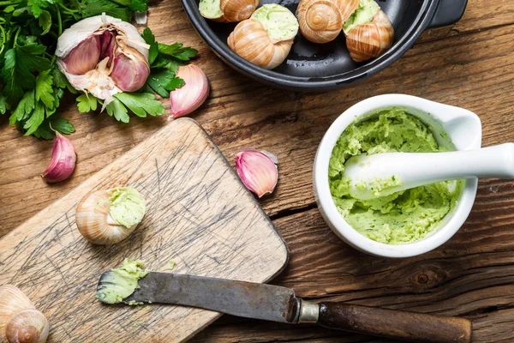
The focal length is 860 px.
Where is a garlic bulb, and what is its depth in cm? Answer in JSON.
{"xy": [103, 57], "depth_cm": 52.7}
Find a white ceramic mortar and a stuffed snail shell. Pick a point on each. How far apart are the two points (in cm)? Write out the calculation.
White ceramic mortar: pixel (445, 135), depth ≈ 50.0 cm
Stuffed snail shell: pixel (265, 36), depth ≈ 51.7 cm
Difference in the image plane ≈ 12.0 cm
Depth difference = 51.7 - 50.0 = 1.7 cm
Total distance = √(difference in the image plane² + depth difference²) = √(12.0² + 1.7²) = 12.1 cm
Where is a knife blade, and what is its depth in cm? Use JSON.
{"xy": [219, 296], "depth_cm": 51.6}
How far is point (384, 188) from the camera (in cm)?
49.2
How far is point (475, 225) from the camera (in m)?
0.556
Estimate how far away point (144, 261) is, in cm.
52.7
